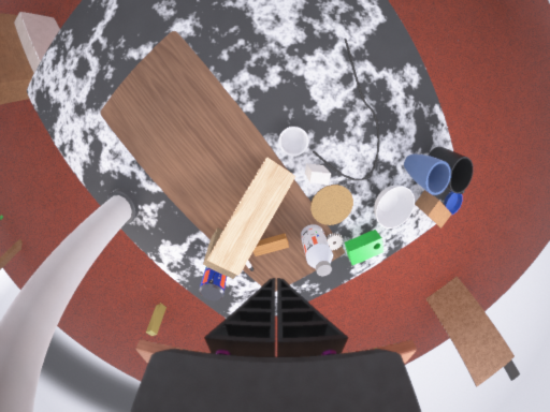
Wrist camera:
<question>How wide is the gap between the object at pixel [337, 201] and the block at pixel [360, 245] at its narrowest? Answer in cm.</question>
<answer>6.6</answer>
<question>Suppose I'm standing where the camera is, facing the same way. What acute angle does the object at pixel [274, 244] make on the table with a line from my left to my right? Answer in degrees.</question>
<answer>17</answer>
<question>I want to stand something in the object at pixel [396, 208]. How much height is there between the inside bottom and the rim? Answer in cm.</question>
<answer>3.9</answer>
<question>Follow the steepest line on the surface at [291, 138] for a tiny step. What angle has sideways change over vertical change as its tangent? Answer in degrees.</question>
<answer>90</answer>
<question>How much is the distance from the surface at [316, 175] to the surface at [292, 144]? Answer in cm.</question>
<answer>8.1</answer>
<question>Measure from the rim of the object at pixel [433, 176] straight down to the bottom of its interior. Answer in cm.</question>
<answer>10.1</answer>
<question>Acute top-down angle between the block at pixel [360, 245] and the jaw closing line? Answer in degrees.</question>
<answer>22</answer>
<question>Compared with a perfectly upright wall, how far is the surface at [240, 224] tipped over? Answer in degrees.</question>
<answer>64</answer>
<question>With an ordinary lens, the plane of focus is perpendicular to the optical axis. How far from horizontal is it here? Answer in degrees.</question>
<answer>27</answer>
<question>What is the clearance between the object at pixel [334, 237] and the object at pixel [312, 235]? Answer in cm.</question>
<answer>1.0</answer>
